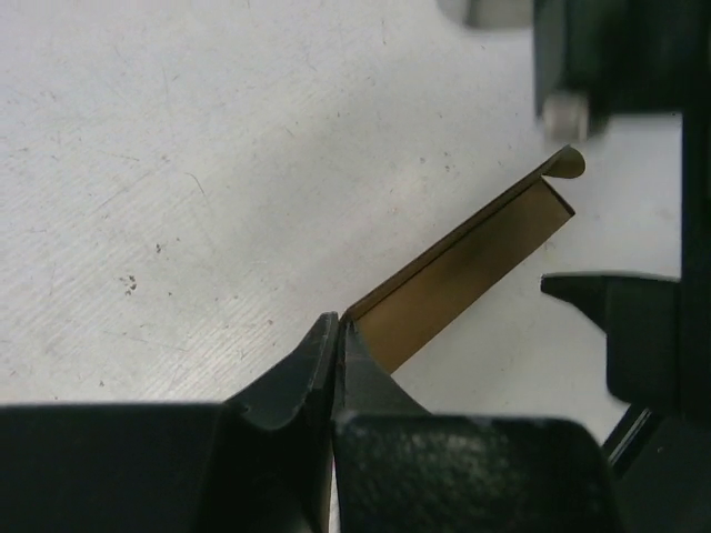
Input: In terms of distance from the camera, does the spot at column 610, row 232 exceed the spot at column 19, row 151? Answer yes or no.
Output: yes
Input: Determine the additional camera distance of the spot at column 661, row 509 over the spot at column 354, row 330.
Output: 13.9 cm
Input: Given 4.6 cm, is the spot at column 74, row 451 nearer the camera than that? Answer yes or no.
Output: yes
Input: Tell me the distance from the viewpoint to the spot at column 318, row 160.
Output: 28.4 cm
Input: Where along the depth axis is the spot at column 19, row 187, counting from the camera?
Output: 25.3 cm
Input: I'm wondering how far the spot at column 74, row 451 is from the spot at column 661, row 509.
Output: 33.6 cm
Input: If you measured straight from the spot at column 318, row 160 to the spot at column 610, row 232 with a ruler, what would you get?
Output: 20.8 cm
